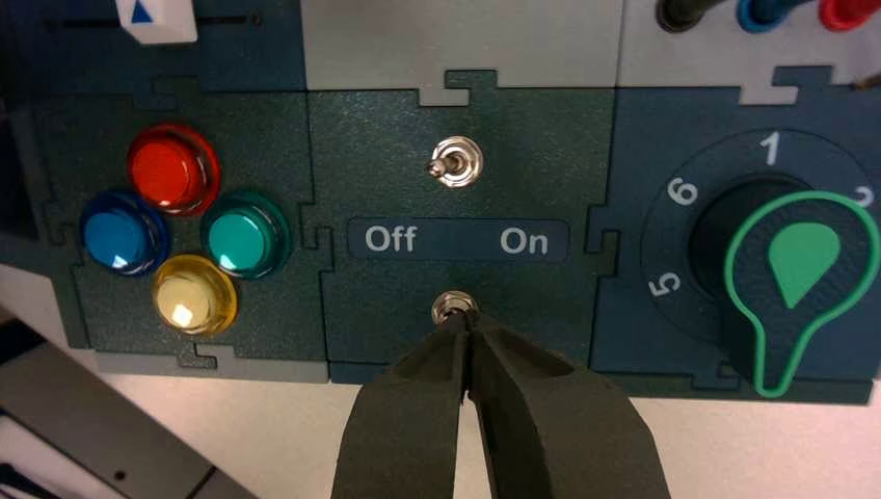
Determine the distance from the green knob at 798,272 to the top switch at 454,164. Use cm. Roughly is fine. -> Approximately 10 cm.
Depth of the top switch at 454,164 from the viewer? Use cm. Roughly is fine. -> Estimated at 14 cm.
